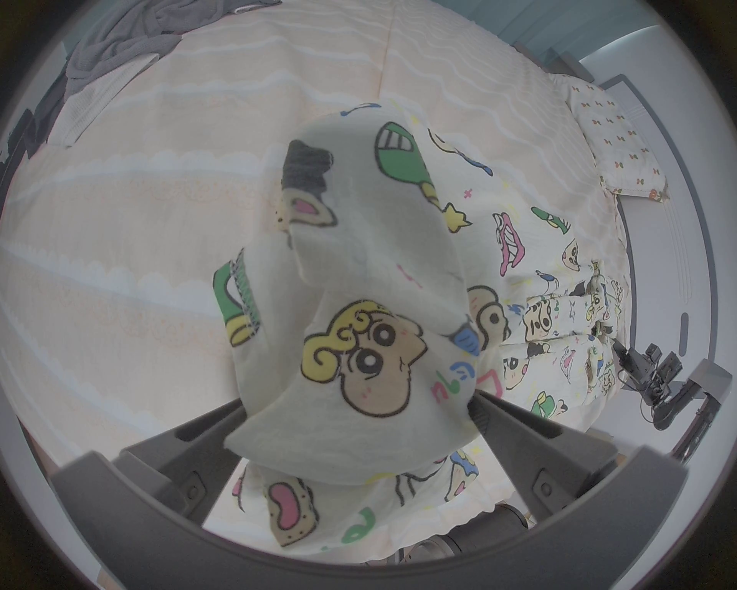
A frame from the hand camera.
From the lens, the spot at 201,307 is about 8.0 centimetres away.
The straight-line distance between the spot at 222,160 and the spot at 521,172 is 25.5 centimetres.
In terms of distance to the camera, between the spot at 240,154 and the spot at 476,153 the larger belongs to the spot at 476,153.
Relative to the spot at 234,155, the spot at 521,172 is further back by 6.7 centimetres.
